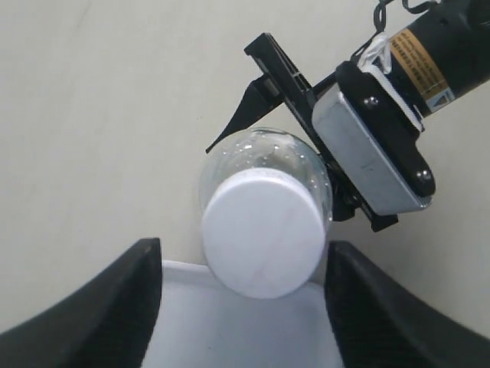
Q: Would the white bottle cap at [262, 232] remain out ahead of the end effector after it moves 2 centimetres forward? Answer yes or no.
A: no
